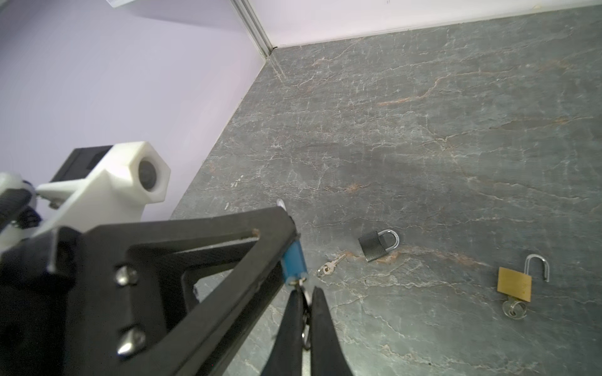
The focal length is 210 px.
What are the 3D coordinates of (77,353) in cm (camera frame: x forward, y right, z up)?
(6.2, -6.6, -4.7)

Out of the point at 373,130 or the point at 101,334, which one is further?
the point at 373,130

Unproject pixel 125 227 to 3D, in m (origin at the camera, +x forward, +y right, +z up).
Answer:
(0.085, -0.072, -0.017)

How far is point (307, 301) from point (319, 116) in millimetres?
409

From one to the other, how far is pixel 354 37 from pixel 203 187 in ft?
1.68

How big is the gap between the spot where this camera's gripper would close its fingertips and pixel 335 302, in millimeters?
222

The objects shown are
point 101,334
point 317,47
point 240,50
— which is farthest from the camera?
point 240,50

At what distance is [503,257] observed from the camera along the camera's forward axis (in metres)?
0.23

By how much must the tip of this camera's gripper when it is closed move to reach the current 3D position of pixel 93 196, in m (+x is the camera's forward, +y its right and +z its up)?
(0.019, -0.113, 0.042)

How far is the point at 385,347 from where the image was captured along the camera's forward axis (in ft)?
0.80

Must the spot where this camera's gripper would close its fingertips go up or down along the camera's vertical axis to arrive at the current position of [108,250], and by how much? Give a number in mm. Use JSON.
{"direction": "up", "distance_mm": 26}

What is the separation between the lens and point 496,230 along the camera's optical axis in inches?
9.74

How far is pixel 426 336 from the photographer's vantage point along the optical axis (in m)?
0.23

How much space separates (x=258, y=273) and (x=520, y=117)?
393mm

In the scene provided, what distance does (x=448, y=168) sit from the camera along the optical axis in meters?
0.30

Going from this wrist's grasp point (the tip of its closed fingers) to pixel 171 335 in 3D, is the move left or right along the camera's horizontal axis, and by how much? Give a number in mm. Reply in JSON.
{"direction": "left", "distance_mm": 41}

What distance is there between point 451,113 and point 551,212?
17.1 cm

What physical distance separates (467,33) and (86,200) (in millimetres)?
563

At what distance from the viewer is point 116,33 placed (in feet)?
1.40

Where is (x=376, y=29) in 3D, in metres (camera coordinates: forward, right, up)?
(0.499, 0.170, 0.335)

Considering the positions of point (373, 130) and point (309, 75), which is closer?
point (373, 130)

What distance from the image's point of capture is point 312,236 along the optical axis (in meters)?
0.34

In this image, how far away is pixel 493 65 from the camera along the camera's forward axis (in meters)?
0.34

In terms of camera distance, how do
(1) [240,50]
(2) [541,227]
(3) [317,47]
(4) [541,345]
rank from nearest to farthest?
(4) [541,345], (2) [541,227], (3) [317,47], (1) [240,50]

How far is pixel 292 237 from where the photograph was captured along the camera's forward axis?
0.09 metres

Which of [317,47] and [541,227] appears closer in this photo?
[541,227]

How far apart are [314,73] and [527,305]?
52.5 centimetres
